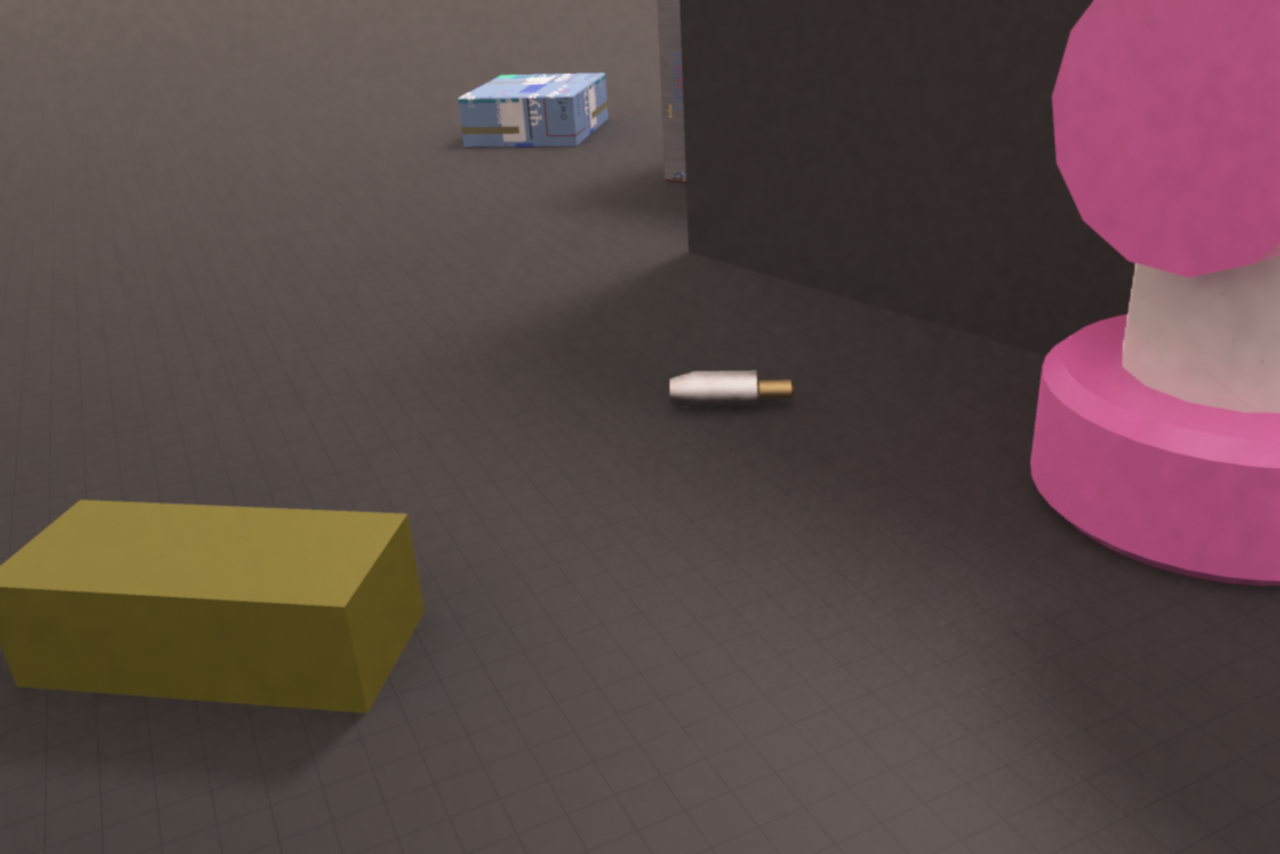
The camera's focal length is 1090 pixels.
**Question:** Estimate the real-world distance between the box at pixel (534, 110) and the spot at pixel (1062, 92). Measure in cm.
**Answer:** 47.0 centimeters

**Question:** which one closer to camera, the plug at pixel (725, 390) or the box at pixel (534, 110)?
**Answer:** the plug

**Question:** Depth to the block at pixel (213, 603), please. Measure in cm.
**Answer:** 20.8 centimeters

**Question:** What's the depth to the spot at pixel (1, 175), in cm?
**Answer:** 68.2 centimeters

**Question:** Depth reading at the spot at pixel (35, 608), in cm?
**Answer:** 21.6 centimeters

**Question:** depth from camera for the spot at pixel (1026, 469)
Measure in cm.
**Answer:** 28.5 centimeters

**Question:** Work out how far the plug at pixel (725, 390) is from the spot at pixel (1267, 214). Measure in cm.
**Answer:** 15.3 centimeters

